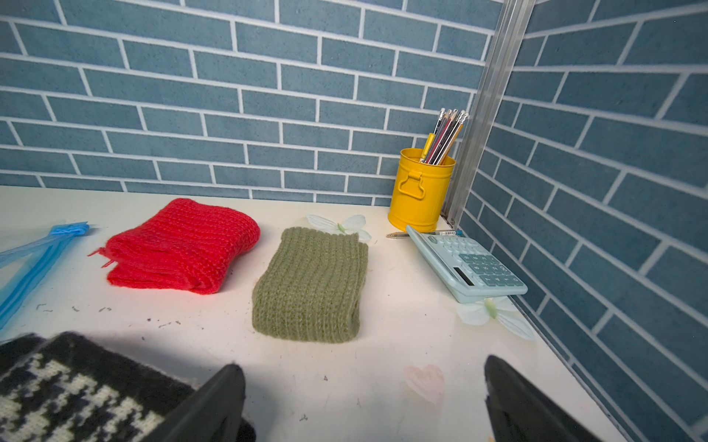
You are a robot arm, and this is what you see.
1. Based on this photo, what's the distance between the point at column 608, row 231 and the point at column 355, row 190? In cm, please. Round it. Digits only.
38
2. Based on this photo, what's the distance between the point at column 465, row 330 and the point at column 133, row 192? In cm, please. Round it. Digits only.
59
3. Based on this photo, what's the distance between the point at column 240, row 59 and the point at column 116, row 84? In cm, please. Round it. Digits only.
20
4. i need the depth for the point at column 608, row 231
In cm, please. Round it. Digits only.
28
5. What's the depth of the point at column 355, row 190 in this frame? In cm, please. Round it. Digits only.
52
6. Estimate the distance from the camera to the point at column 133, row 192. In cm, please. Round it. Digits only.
46
